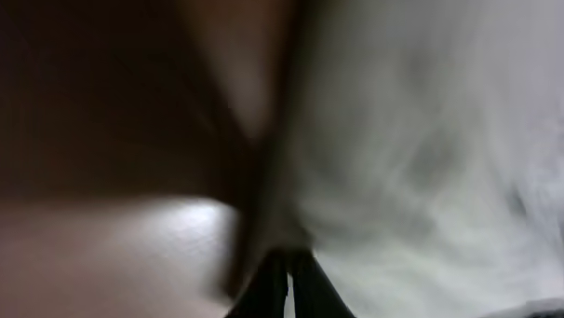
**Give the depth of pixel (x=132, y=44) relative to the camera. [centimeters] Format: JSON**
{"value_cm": 7.3}

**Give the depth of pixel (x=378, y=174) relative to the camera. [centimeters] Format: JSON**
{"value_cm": 11.7}

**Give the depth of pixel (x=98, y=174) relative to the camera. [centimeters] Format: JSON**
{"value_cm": 8.3}

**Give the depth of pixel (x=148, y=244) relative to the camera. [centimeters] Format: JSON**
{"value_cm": 10.1}

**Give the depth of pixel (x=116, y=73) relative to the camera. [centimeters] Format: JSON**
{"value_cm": 7.4}

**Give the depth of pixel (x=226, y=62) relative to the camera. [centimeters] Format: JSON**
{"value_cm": 8.5}

